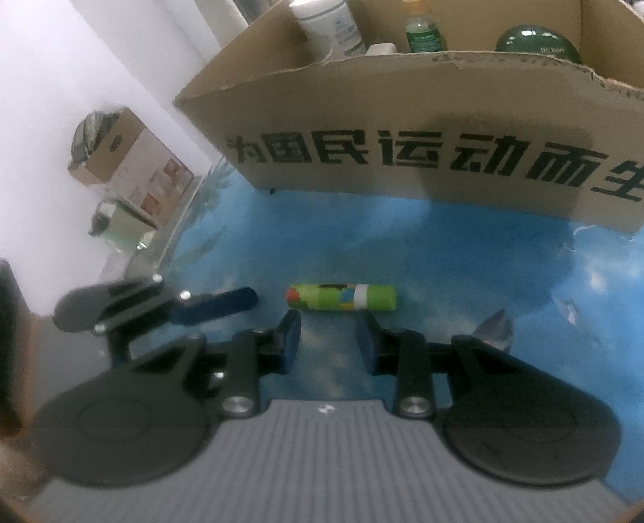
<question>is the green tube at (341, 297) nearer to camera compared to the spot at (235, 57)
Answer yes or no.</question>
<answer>yes</answer>
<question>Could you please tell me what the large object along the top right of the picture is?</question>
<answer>An open cardboard box</answer>
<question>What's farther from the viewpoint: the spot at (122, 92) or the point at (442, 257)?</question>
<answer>the spot at (122, 92)</answer>
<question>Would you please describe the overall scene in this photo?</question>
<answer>A gripper with two black jaws reaches over a blue surface towards a small, mostly green cylinder. An open container holding bottles and other items stands behind it. More items sit near a white wall on the left.</answer>
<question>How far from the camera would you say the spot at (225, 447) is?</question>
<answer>4.5 centimetres</answer>
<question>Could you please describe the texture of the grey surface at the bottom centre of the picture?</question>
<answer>Ridged with fine parallel lines</answer>
